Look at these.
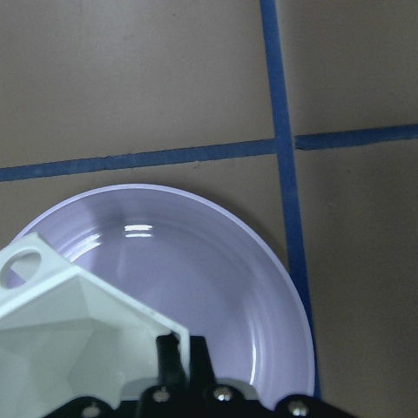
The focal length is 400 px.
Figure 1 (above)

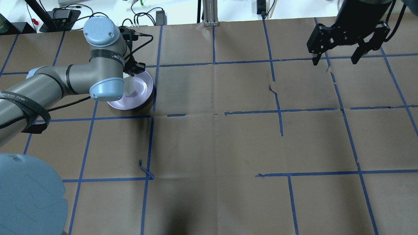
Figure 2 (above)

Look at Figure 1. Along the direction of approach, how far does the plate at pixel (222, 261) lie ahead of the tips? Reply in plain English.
Close to 8.4 centimetres.

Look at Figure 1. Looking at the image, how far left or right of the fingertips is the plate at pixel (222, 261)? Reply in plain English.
Something like 2.8 centimetres right.

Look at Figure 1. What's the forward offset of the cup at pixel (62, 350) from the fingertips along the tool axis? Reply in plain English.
2.4 centimetres from the fingertips.

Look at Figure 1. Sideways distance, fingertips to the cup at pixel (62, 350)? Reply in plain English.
Approximately 5.5 centimetres left.

